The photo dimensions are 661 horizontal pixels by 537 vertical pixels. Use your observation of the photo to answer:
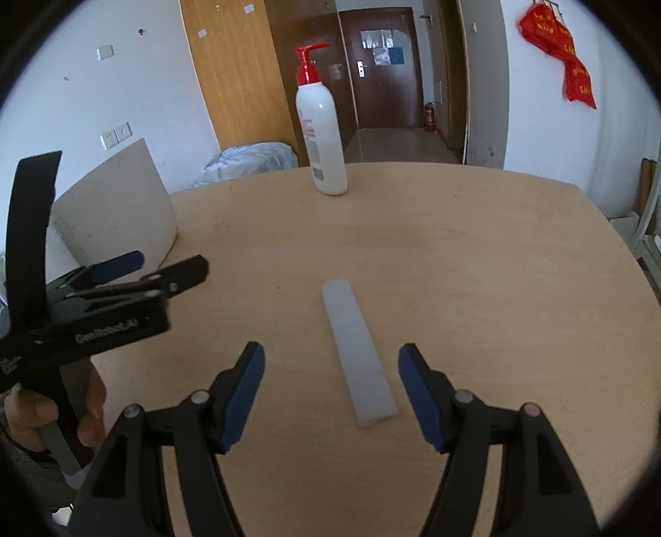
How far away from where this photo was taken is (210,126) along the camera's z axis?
135.8 cm

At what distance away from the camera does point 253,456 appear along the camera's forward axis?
11.9 centimetres

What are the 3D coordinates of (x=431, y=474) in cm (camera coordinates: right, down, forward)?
(5.3, 10.3, 9.8)

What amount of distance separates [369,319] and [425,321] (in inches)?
1.57

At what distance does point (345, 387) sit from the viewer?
0.14 metres

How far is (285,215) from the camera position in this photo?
303mm

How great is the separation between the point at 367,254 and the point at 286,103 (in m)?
1.49

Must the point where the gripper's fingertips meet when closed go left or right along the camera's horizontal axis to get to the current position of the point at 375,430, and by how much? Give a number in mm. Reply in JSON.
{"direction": "right", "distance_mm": 24}

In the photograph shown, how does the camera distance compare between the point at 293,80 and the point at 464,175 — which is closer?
the point at 464,175

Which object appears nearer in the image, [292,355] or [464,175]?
[292,355]

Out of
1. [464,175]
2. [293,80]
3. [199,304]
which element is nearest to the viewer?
[199,304]

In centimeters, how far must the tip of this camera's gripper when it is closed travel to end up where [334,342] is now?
4.0

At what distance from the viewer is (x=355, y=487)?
0.10 m

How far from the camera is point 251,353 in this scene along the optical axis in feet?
0.33

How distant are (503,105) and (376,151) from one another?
1.77 meters

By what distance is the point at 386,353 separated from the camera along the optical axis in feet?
0.51

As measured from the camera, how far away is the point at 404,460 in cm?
10.7

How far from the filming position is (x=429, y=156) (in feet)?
7.48

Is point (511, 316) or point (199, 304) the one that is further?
point (199, 304)

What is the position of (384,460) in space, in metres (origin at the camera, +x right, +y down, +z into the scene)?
(0.029, 0.097, 0.110)

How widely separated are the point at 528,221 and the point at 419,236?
150 mm

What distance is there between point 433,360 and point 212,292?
0.658 ft

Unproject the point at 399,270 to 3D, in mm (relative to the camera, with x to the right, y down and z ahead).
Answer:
(57, -9, 207)

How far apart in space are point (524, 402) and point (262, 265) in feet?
0.81

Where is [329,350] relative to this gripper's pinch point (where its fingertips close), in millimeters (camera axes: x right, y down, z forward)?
(-2, 10, 37)

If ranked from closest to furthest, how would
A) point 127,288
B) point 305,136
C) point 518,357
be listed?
point 127,288 → point 518,357 → point 305,136

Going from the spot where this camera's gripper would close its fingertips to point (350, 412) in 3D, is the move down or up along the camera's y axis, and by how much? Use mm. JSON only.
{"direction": "down", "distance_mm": 40}
